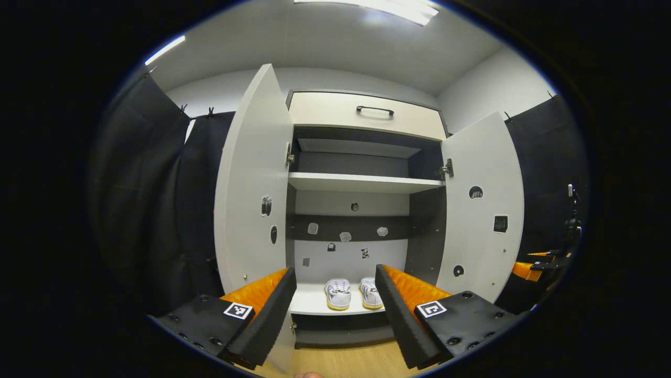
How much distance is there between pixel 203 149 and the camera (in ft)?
2.42

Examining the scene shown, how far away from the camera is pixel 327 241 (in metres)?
0.65

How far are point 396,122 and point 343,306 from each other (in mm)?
631

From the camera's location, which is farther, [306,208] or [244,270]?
[306,208]

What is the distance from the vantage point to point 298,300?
0.42 m

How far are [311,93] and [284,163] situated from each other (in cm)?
28.4

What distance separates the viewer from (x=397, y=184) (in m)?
0.46

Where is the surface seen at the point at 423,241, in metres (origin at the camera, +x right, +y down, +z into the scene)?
(0.336, 0.222, 0.546)

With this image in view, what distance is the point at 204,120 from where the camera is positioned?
0.76m

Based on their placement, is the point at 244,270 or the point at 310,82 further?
the point at 310,82

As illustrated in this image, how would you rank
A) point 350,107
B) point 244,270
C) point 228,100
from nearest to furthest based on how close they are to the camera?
point 244,270
point 350,107
point 228,100

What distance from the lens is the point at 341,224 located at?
26.32 inches

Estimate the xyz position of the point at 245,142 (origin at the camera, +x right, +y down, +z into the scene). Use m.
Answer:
(-0.106, -0.064, 0.170)

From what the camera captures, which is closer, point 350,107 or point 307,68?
point 350,107

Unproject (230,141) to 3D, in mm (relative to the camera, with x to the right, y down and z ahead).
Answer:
(-112, -59, 146)

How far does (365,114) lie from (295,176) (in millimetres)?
284

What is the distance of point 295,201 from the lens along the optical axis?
2.192ft

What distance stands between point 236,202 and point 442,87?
3.14 meters

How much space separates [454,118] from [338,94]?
235.9 centimetres

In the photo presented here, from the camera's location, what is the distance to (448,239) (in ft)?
1.32

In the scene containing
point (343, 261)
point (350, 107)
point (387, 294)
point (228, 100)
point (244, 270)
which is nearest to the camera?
point (387, 294)

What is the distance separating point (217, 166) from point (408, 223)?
3.374 feet

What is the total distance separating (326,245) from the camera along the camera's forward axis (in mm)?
650
